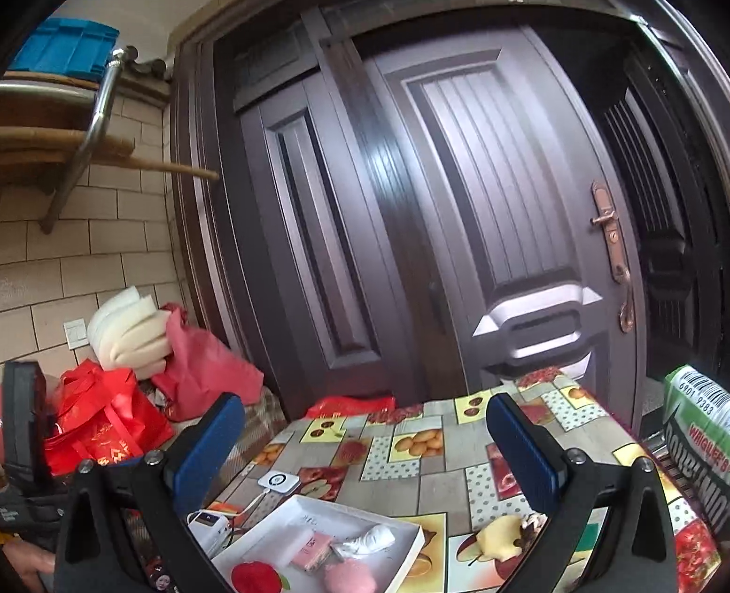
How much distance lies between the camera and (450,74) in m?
0.814

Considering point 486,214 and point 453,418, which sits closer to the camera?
point 453,418

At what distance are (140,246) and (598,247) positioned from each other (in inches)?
66.55

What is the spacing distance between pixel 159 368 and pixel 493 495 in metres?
0.885

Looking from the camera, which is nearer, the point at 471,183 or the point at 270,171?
the point at 471,183

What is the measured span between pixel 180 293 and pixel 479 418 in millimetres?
1183

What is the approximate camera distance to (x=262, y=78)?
0.990 metres

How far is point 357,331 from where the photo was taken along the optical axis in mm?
1030

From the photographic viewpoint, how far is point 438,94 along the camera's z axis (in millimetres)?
841

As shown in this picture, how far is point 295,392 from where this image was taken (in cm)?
102.5

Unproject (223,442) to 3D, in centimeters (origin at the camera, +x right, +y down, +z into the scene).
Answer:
(-5.0, 5.1, 8.4)

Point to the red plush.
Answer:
(255, 581)

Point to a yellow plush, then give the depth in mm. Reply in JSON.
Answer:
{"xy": [502, 539], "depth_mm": 231}

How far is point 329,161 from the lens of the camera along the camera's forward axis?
3.189 ft

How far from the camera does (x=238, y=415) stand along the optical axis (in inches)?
3.86

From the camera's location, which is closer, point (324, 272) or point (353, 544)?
point (353, 544)

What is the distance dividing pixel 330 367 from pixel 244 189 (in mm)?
781

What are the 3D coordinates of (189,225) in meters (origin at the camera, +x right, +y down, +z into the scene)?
(-0.669, -0.280, 0.935)

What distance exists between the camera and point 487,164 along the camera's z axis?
83.7cm
